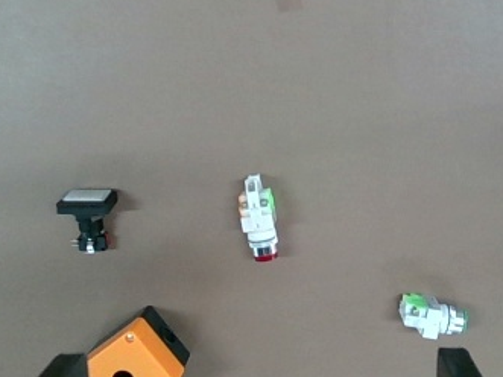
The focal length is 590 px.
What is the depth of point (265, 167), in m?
0.590
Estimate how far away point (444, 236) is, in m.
0.595
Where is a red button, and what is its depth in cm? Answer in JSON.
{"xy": [259, 222], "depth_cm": 56.1}
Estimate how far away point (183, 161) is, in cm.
59.1
